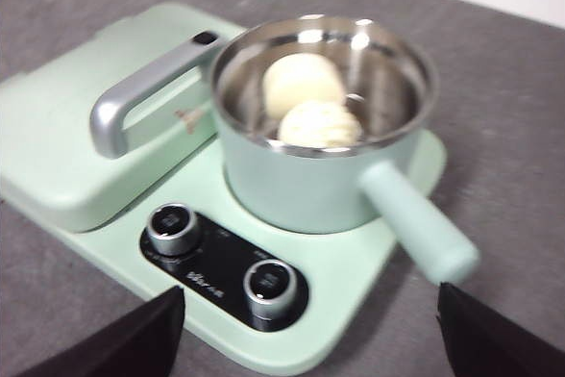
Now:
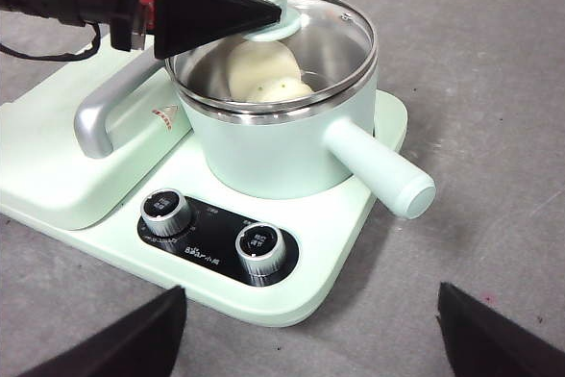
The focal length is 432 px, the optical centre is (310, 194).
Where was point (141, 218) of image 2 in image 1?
[146, 230]
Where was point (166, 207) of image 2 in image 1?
[175, 225]
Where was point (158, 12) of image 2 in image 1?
moved
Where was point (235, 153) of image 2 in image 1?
[259, 179]
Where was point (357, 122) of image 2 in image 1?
[399, 167]
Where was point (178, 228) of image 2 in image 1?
[183, 249]
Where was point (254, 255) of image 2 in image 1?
[261, 296]
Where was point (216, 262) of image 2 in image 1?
[219, 294]
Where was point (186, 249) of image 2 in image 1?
[189, 274]
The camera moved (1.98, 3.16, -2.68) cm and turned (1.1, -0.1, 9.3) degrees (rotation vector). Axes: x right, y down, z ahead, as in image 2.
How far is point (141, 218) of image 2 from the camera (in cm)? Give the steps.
Match in image 1: (146, 230)
Lens distortion: small
Without the rotation = (146, 230) rotated by (-1.1, 0.1, -9.3) degrees = (155, 264)
Parallax in y = 264 - 218 = 46 px
Pixels from centre = 264 - 194 = 70 px
Depth = (focal length * move down - pixels from centre * move ahead) / parallax = (432 * 3.16 - 70 * (-2.68)) / 46 = (1365.12 - (-187.6)) / 46 = 1552.72 / 46 = 33.8 cm
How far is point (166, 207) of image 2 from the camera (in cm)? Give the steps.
Match in image 1: (175, 225)
Lens distortion: small
Without the rotation = (175, 225) rotated by (-1.1, 0.1, -9.3) degrees = (183, 255)
Parallax in y = 255 - 207 = 48 px
Pixels from centre = 255 - 194 = 61 px
Depth = (focal length * move down - pixels from centre * move ahead) / parallax = (432 * 3.16 - 61 * (-2.68)) / 48 = (1365.12 - (-163.48)) / 48 = 1528.6 / 48 = 31.8 cm
